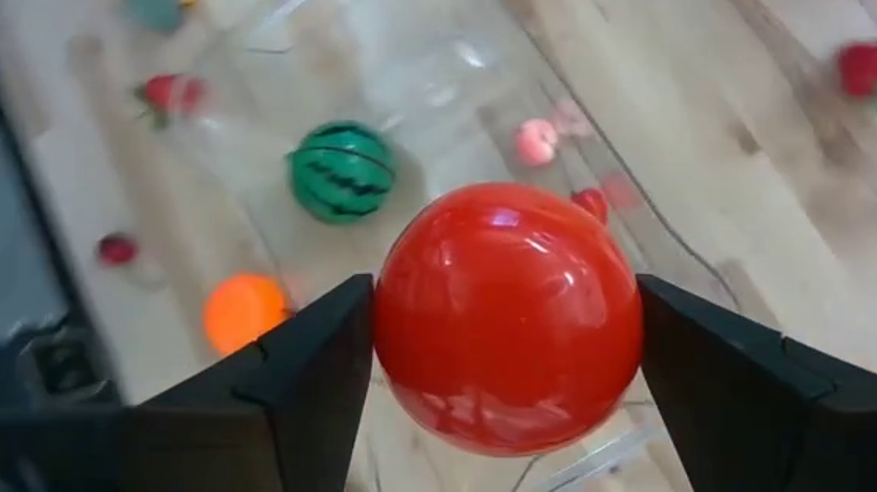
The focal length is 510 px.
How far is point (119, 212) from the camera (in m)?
0.378
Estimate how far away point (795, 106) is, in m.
0.289
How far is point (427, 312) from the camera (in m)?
0.091
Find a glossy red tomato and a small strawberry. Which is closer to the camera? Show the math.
Glossy red tomato: at (510, 319), depth ≈ 8.9 cm
Small strawberry: at (156, 89), depth ≈ 36.0 cm
Depths: 8.9 < 36.0
Closer: glossy red tomato
